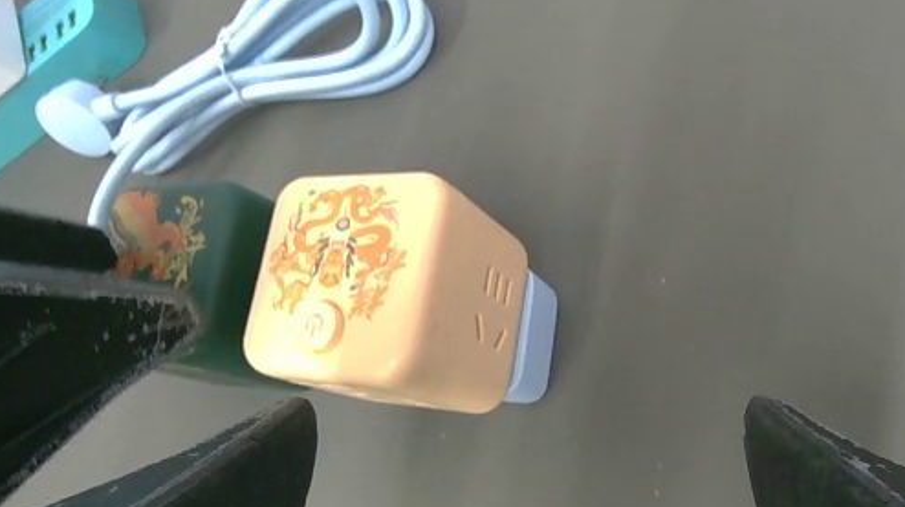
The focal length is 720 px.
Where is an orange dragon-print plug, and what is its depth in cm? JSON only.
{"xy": [398, 297], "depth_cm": 17.8}
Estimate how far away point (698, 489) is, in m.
0.222
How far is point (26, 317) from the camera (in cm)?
15.1
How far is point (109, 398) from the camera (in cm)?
17.3
